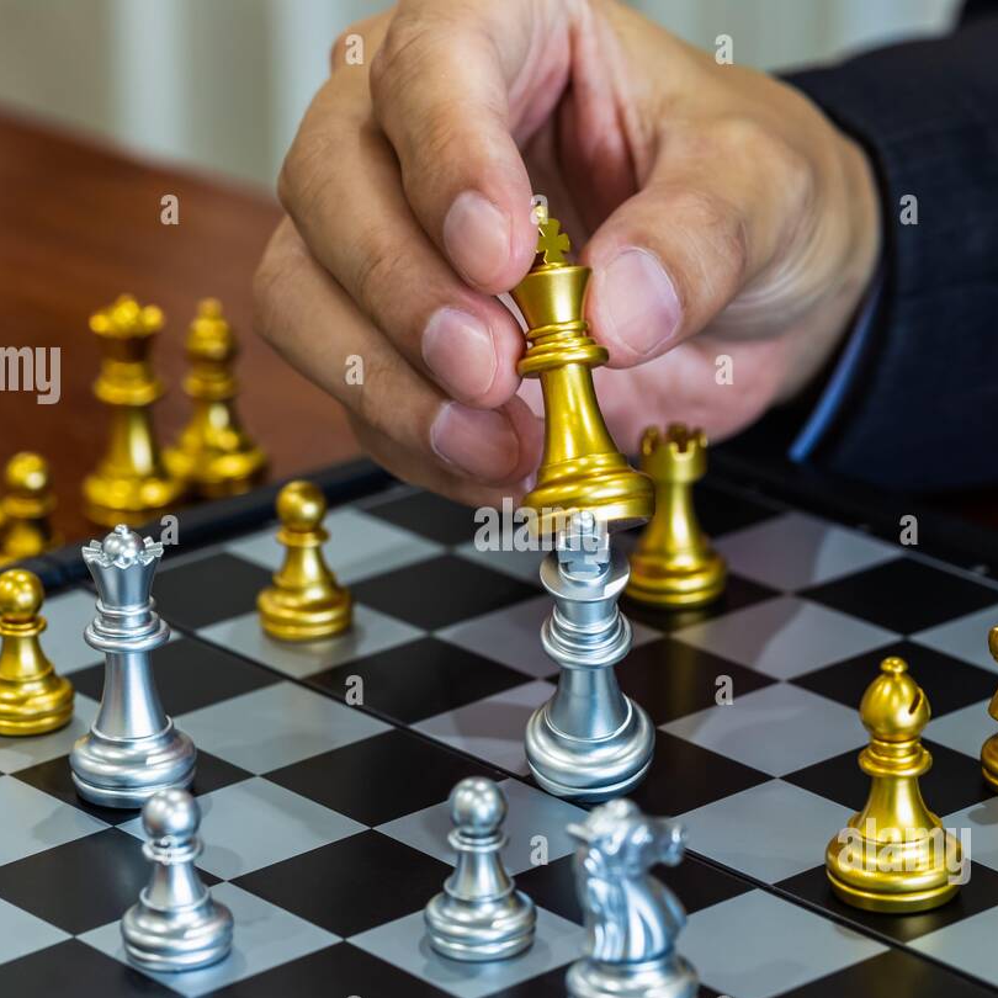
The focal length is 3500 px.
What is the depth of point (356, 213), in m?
0.796
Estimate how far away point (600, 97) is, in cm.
88.0
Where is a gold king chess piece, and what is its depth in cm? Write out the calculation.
Location: (571, 398)
Opposite edges: (539, 206), (609, 529)
Apparent size = √((609 - 539)² + (529 - 206)²) = 330 px
Actual size ≈ 7.0 cm
Depth = focal length × actual size / apparent size = 3500 × 7.0 / 330 = 74.2 cm
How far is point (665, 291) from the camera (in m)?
0.763
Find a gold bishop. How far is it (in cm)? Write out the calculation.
Location: (895, 810)
Opposite edges: (892, 909), (895, 659)
Apparent size = √((895 - 892)² + (909 - 659)²) = 250 px
Actual size ≈ 4.8 cm
Depth = focal length × actual size / apparent size = 3500 × 4.8 / 250 = 67.2 cm
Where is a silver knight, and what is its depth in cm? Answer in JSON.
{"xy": [630, 925], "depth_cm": 63.1}
